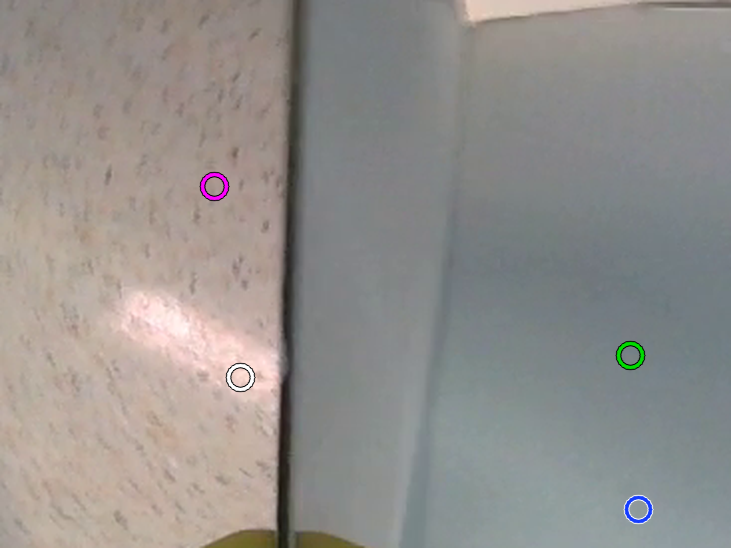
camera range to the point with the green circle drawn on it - 9.3 in.
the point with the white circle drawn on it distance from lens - 10.5 in.
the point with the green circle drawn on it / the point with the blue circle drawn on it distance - 1.9 in.
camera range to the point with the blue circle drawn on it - 9.7 in.
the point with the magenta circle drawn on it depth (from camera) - 9.9 in.
